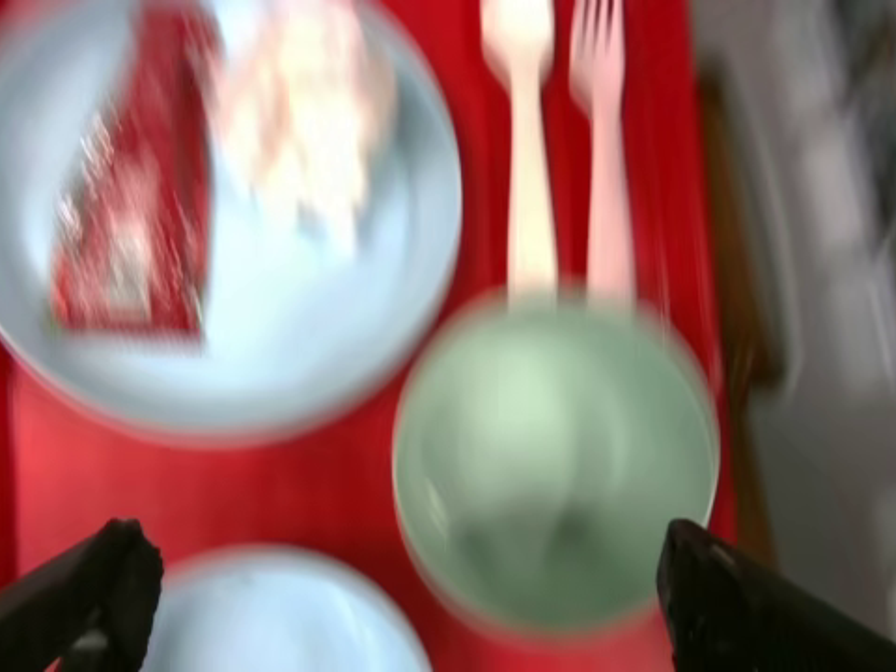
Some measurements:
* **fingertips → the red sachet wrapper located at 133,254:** 18 centimeters
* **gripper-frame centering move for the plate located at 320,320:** left: 4 centimeters, down: 3 centimeters
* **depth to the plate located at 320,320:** 24 centimeters
